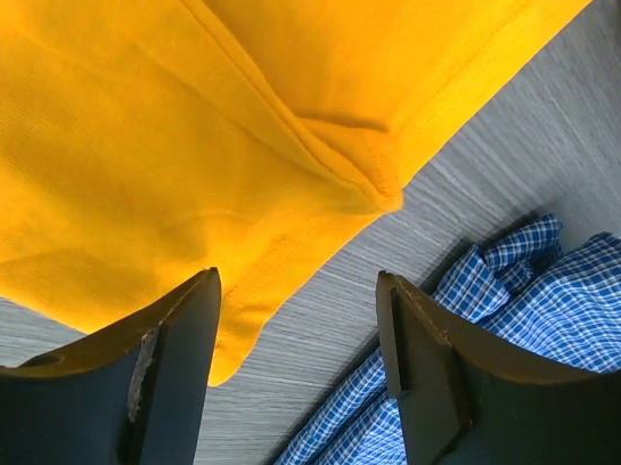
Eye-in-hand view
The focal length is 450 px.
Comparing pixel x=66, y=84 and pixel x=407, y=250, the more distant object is pixel x=407, y=250.
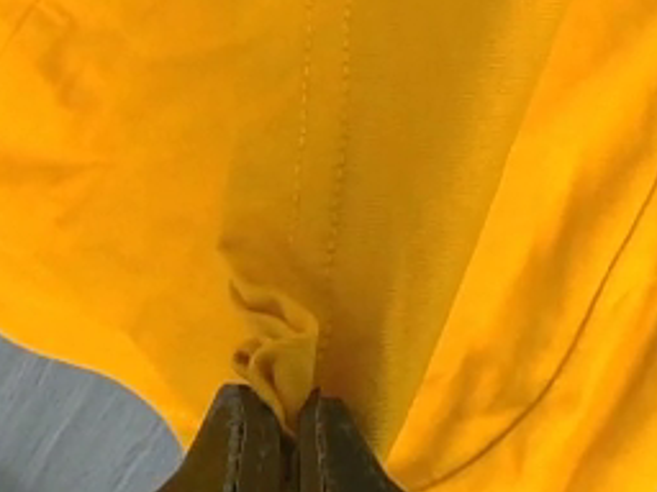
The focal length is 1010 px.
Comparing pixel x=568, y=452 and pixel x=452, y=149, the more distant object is pixel x=568, y=452.
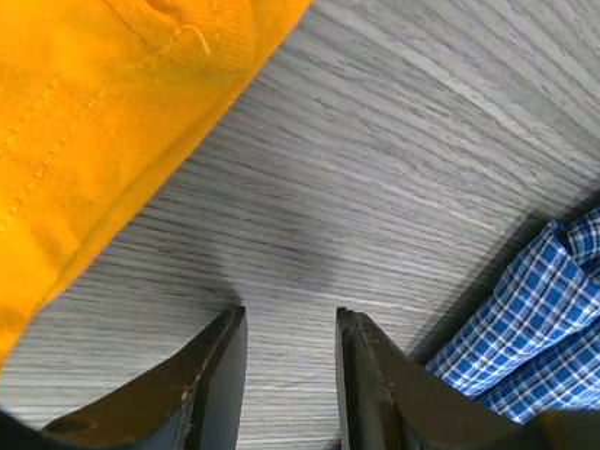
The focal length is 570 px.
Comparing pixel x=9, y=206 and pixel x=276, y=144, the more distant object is pixel x=276, y=144.
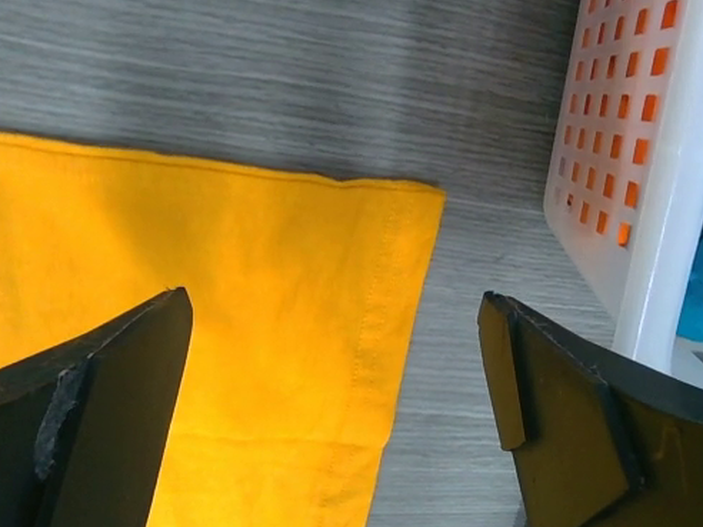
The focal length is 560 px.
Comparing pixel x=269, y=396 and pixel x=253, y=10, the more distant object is pixel x=269, y=396.
